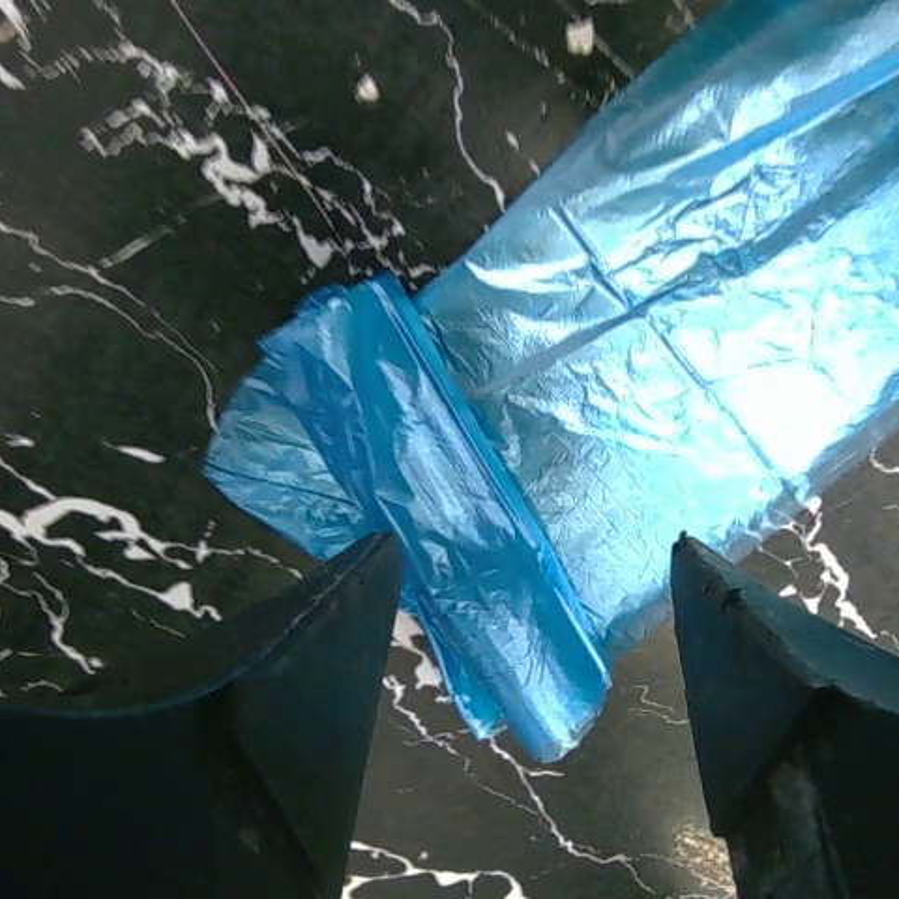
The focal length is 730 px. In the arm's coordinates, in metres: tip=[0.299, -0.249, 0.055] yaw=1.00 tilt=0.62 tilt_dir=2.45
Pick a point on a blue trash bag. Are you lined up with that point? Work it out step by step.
Blue trash bag: pixel (840, 191)
Going straight down, the gripper lands at: (518, 489)
Offset right in the picture ~ 0.077 m
Offset up in the picture ~ 0.076 m
Picture right, in the arm's axes = (cos(yaw), sin(yaw)) = (cos(1.00), sin(1.00)) = (0.540, 0.841)
Picture up, in the arm's axes = (-sin(yaw), cos(yaw)) = (-0.841, 0.540)
Move = offset right * picture right + offset up * picture up = 0.077 * (0.540, 0.841) + 0.076 * (-0.841, 0.540) = (-0.022, 0.106) m
Target = tip + move = (0.299, -0.249) + (-0.022, 0.106) = (0.277, -0.143) m
Length of the move = sqrt((-0.022)**2 + 0.106**2) = 0.108 m
Lined up (within 0.02 m)? 0.108 >= 0.02, so no
